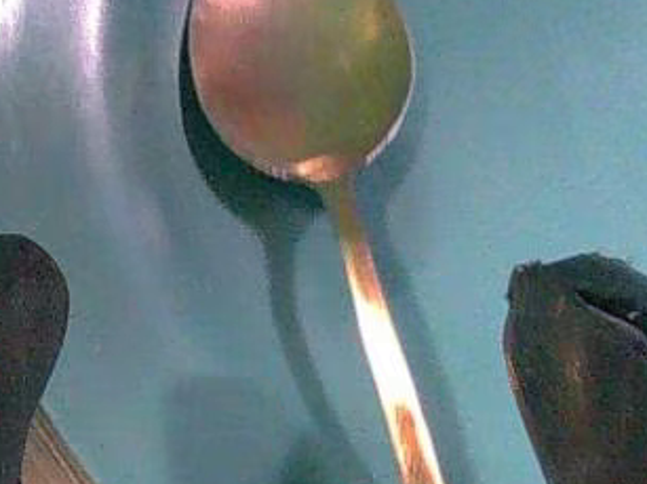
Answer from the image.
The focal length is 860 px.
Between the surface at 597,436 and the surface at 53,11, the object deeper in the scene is the surface at 53,11.
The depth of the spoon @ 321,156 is 15.7 centimeters.
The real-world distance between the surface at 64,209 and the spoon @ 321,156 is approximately 4.7 centimeters.
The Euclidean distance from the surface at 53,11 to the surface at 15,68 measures 1.3 centimeters.
